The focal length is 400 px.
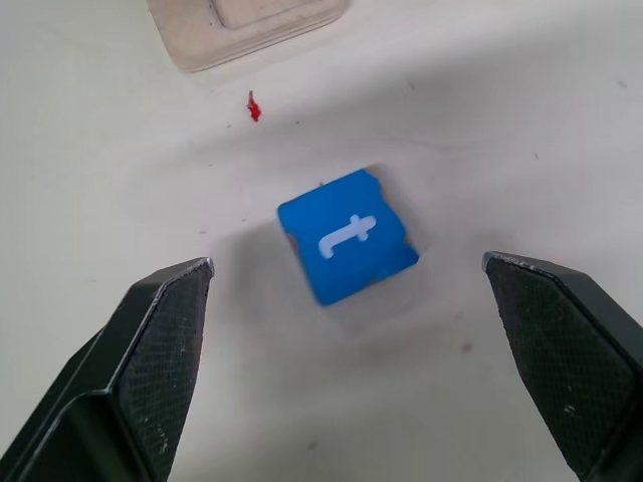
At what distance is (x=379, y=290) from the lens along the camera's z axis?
109 mm

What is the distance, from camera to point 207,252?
0.375 ft

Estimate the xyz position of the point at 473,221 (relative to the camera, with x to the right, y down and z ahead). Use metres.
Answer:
(0.045, -0.005, 0.113)

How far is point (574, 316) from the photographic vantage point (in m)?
0.07

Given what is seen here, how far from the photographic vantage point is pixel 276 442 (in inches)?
3.83

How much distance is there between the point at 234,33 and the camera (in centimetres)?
12.7

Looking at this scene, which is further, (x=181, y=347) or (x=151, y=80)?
(x=151, y=80)

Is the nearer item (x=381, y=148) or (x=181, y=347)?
(x=181, y=347)

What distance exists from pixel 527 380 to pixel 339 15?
0.391 feet

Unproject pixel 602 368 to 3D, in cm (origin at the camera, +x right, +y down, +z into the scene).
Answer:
(4.6, 2.1, 6.3)

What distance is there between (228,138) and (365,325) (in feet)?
0.23

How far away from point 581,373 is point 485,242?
5.0 centimetres

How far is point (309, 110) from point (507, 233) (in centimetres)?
6.9

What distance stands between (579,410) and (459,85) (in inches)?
3.79

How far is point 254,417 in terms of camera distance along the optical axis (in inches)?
3.87

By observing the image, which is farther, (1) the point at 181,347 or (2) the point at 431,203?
(2) the point at 431,203

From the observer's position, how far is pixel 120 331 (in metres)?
0.07

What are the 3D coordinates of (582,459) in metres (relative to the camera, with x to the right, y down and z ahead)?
(0.045, 0.037, 0.066)

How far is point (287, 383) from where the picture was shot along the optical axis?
0.335 ft

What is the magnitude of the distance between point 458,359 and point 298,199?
60 mm

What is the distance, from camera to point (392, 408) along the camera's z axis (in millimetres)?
100
